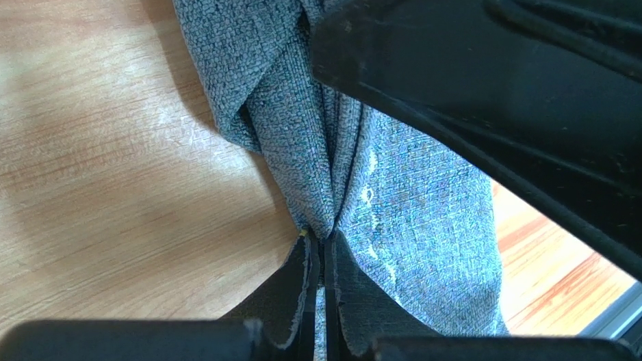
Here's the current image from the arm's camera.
The surface at x=306, y=51 appears at a camera distance of 12.0 cm.
The camera depth at the surface at x=273, y=287 is 9.6 cm.
The front-to-back separation from the surface at x=365, y=116 back to the surface at x=429, y=223 is 3.2 cm.
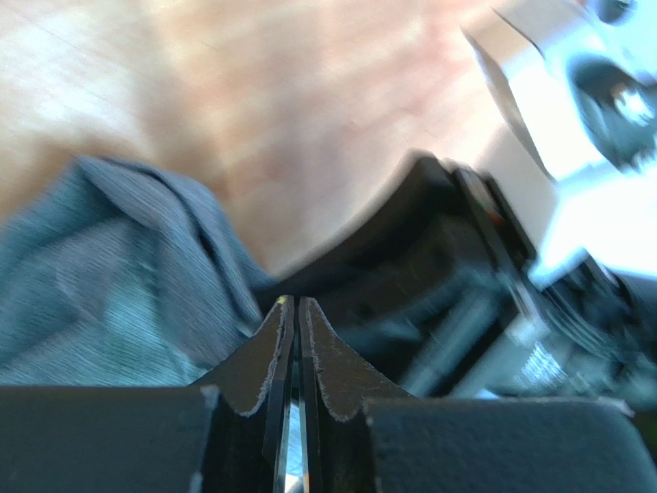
The surface at x=653, y=60 appears at a camera distance of 10.3 cm.
The camera depth at the surface at x=493, y=294 is 13.2 cm.
The front-to-back separation from the surface at x=21, y=353 back to the surface at x=580, y=342 is 2.5 cm.
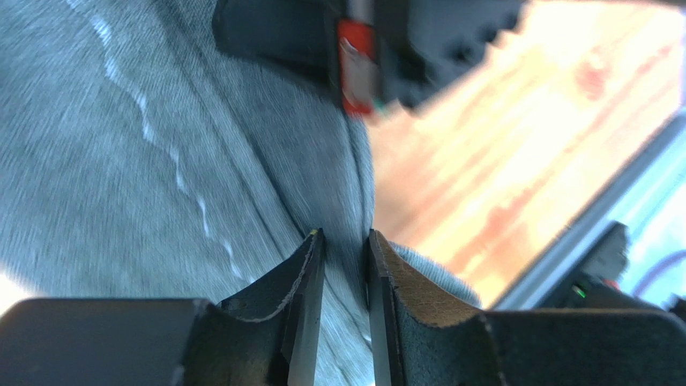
The surface at x=531, y=35 appears at a camera distance of 23.7 cm.
The camera depth at the surface at x=196, y=139 is 14.6 cm.
